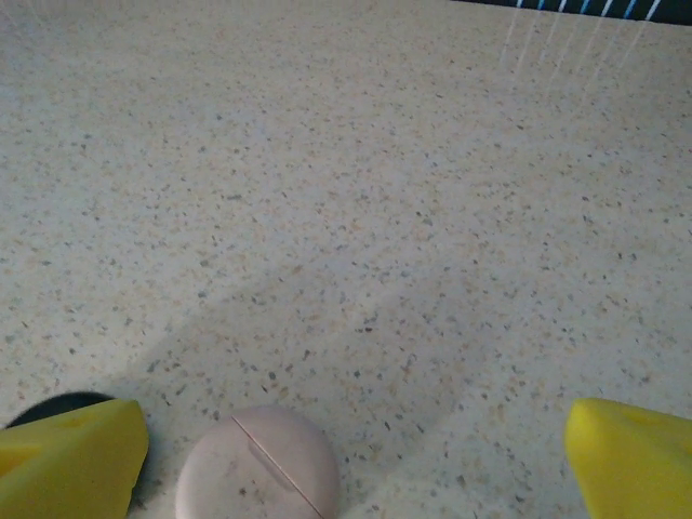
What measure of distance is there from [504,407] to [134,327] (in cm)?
15.2

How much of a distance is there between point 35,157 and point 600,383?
30.8cm

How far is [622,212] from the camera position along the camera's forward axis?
223 millimetres

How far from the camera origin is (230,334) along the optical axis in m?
0.175

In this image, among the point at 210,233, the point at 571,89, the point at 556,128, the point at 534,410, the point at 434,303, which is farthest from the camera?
the point at 571,89

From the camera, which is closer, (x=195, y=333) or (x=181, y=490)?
(x=181, y=490)

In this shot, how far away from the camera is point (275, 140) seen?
0.253m

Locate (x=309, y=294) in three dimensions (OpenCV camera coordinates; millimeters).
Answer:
(-17, 14, 188)

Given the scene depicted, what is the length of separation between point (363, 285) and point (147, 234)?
110 mm

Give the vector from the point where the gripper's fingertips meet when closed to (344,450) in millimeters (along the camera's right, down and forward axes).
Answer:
(-3, 31, 56)

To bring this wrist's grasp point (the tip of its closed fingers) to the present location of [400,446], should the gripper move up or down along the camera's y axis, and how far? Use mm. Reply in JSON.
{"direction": "down", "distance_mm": 30}

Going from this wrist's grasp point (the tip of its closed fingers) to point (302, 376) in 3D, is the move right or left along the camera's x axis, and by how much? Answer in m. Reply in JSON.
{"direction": "left", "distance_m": 0.019}

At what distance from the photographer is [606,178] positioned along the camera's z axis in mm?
239

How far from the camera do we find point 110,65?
303mm

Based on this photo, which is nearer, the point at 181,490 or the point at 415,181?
the point at 181,490

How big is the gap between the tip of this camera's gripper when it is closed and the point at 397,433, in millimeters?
67

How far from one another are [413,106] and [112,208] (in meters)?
0.191

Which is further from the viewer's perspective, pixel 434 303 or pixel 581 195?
pixel 581 195

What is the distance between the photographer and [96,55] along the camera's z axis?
1.018 feet

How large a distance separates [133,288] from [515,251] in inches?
7.03

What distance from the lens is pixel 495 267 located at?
0.199 metres

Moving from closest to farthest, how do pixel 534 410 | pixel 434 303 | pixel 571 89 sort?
pixel 534 410 < pixel 434 303 < pixel 571 89

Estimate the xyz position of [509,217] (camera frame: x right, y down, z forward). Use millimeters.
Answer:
(84, -24, 219)

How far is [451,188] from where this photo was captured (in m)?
0.231

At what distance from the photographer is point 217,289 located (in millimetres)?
189

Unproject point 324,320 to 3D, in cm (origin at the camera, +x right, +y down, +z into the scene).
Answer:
(-1.0, 2.4, 18.0)

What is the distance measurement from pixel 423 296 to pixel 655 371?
97 millimetres
